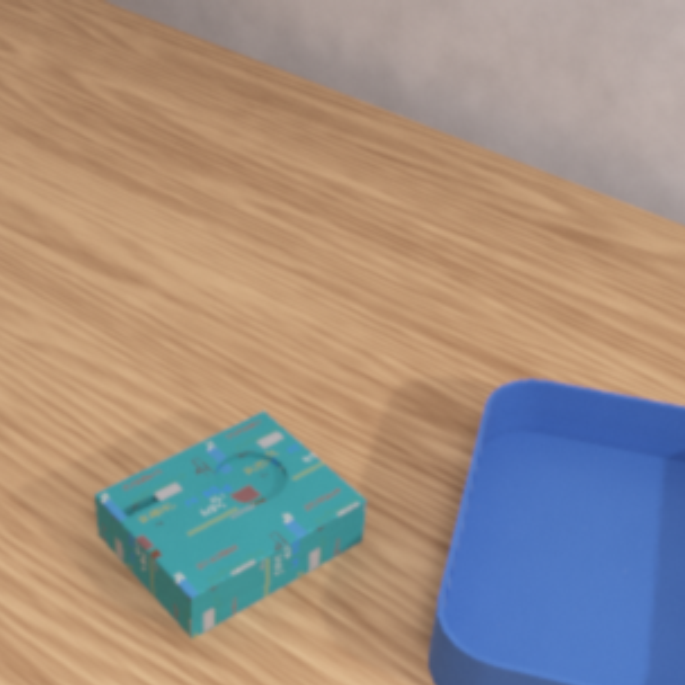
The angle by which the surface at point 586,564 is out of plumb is 90°.
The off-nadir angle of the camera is 52°.
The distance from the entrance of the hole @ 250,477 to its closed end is 5 mm.
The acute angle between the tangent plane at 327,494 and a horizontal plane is 0°.
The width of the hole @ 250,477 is 41 mm.
